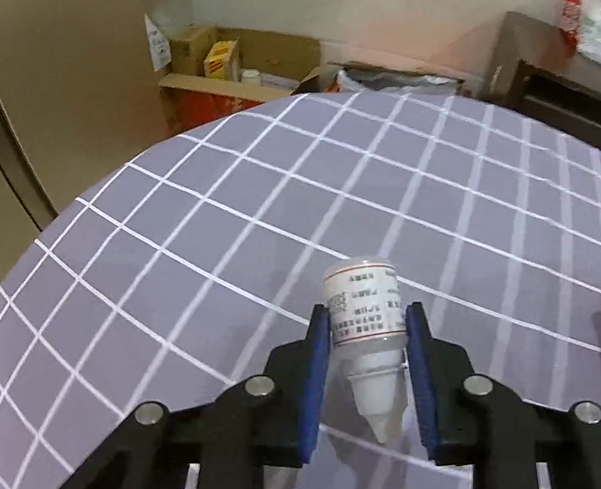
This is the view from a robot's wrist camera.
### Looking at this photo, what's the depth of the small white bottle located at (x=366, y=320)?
About 107 mm.

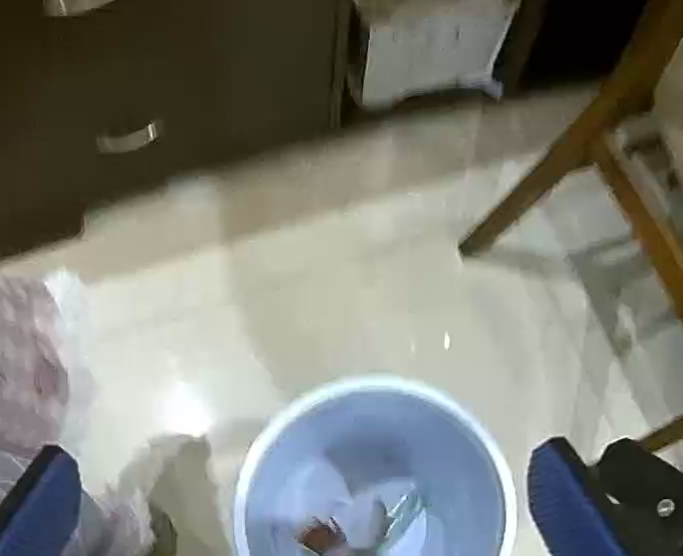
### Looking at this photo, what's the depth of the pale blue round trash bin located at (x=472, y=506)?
About 570 mm.

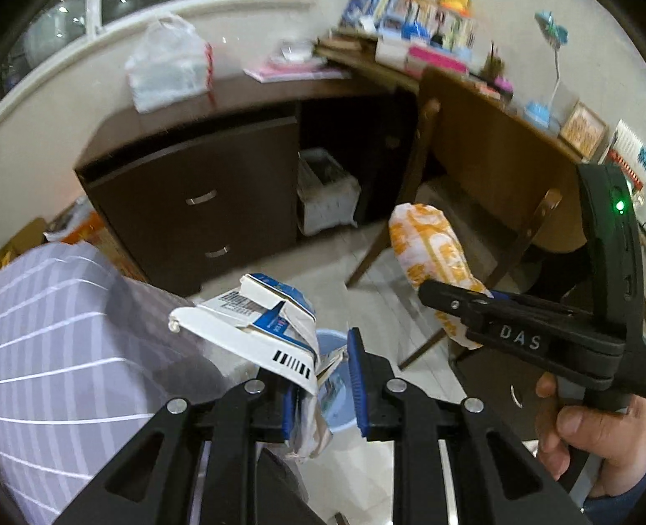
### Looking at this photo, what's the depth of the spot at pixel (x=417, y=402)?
About 66 mm.

